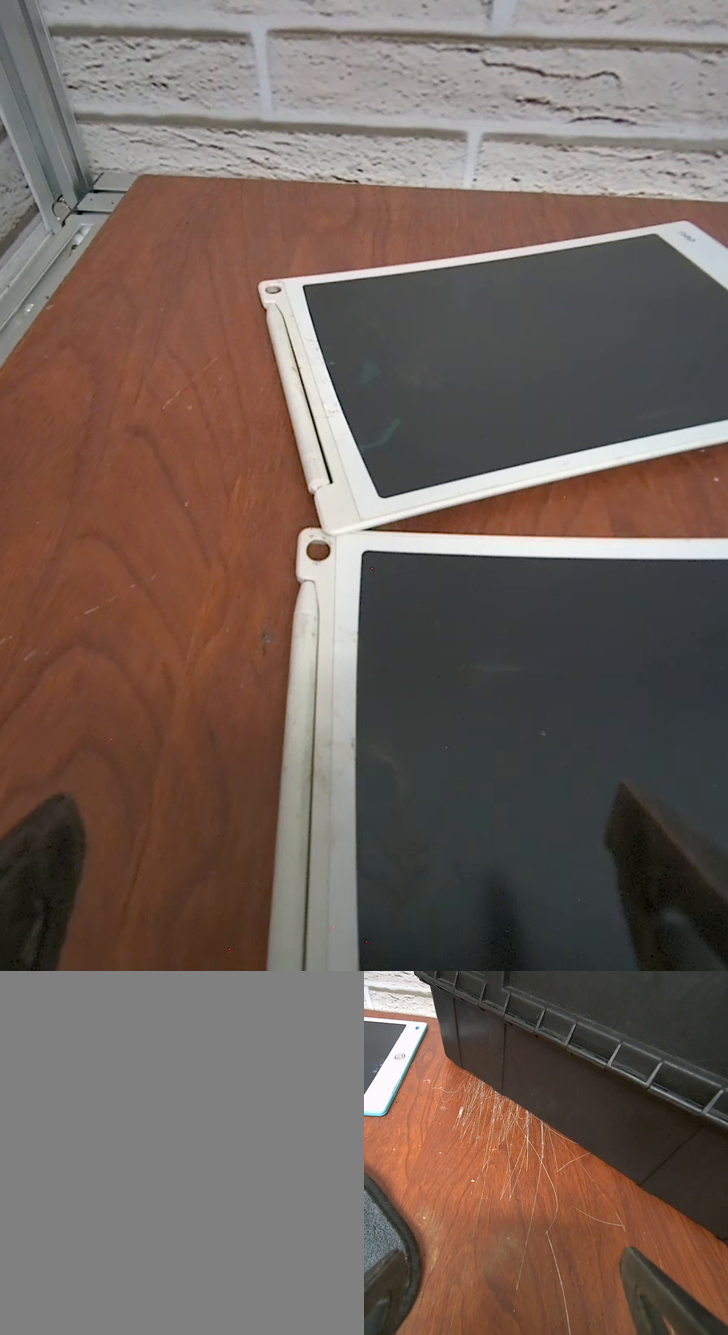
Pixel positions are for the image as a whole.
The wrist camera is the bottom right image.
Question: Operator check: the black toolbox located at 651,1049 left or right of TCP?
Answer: Right

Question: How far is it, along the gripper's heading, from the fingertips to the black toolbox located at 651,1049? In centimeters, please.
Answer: 7.3 cm

